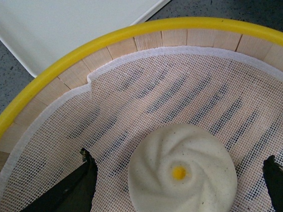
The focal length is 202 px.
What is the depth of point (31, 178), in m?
0.117
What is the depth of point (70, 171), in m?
0.124
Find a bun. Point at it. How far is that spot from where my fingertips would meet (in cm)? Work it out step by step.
Where the fingertips would meet: pixel (177, 166), depth ≈ 10.2 cm
Bun: pixel (182, 178), depth ≈ 8.9 cm
Ahead = object depth - fingertip depth = 8.9 - 10.2 = -1.3 cm
Right of the fingertips ≈ 0.1 cm
Down from the fingertips ≈ 0.3 cm
Distance = √(ahead² + right² + down²) = √((-1.3)² + 0.1² + 0.3²) = 1.3 cm
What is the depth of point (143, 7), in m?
0.207
